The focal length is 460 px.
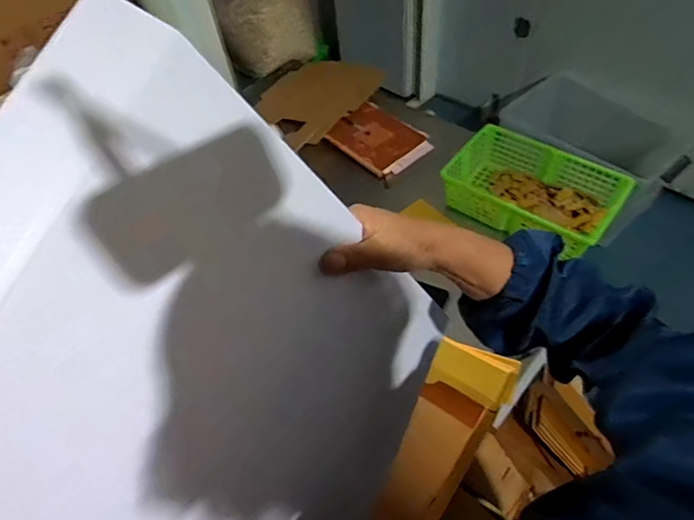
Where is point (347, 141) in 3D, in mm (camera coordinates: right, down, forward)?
(2, -306, 1187)

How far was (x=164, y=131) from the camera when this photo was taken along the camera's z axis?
0.778 ft

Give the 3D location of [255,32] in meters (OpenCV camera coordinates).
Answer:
(-0.457, -1.132, 2.292)

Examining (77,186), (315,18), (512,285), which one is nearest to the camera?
(77,186)

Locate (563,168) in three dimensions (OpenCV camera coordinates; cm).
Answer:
(47.7, -20.0, 101.2)

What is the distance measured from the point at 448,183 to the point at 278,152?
2.461 feet

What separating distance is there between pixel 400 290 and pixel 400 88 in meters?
2.097

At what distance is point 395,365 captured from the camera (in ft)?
1.548

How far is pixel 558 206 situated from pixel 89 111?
0.989 meters

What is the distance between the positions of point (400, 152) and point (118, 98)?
99.4 cm

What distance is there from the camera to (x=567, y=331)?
1.278ft

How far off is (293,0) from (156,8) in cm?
131.5

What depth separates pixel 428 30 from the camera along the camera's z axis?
6.734 ft

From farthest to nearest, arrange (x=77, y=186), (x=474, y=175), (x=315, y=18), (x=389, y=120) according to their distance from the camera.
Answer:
(x=315, y=18) > (x=389, y=120) > (x=474, y=175) > (x=77, y=186)

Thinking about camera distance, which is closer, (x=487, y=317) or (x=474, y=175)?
(x=487, y=317)

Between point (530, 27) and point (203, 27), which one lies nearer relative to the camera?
point (203, 27)

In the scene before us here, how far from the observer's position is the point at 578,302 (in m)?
0.394

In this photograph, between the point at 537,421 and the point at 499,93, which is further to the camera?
the point at 499,93

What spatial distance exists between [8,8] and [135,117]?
1153 mm

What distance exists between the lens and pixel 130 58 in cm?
21.9

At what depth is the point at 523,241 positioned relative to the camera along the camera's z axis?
41.2 cm

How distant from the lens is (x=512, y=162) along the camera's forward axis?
42.47 inches

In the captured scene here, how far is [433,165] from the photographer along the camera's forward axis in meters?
1.097
